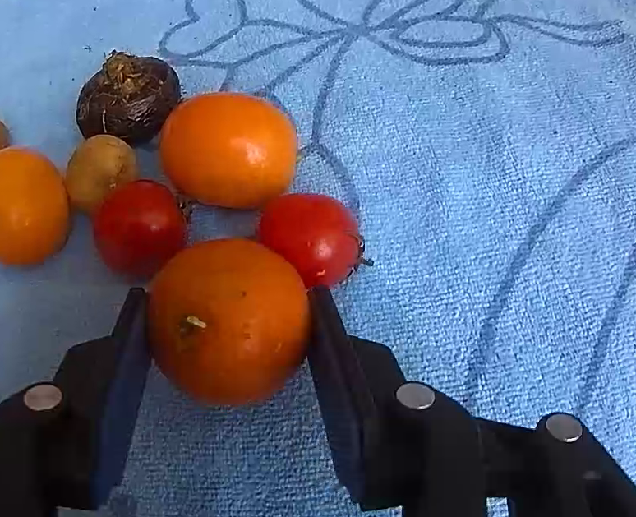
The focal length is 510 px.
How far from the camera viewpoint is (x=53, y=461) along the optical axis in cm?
6.5

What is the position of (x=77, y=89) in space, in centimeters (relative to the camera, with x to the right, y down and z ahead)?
(-10.5, -7.3, 19.6)

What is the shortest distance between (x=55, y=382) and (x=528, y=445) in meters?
0.083

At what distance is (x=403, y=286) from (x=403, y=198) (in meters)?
0.029

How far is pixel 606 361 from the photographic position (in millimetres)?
121

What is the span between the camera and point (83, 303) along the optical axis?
14.7 centimetres

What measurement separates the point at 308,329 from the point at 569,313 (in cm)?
7.5

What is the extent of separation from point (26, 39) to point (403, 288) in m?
0.233

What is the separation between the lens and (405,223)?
149 millimetres

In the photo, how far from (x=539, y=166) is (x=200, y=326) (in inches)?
4.55

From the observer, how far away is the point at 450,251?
0.467 ft

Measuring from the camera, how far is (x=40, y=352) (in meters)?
0.140

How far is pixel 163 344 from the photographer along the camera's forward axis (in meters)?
0.103

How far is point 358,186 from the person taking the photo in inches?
6.13

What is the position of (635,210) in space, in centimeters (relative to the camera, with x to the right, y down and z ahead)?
(10.2, -1.0, 13.8)

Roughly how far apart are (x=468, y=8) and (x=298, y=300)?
0.505 feet

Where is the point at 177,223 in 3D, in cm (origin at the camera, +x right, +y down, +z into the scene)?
(-4.0, -1.0, 14.0)

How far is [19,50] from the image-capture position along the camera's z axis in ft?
0.714

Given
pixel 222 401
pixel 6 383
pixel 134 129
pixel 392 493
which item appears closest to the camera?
pixel 392 493

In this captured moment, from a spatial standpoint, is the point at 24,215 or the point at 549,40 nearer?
the point at 24,215

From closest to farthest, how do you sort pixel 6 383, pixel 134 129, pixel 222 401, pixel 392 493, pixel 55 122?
pixel 392 493, pixel 222 401, pixel 6 383, pixel 134 129, pixel 55 122

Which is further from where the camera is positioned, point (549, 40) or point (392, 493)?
point (549, 40)

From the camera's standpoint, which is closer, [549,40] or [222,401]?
[222,401]
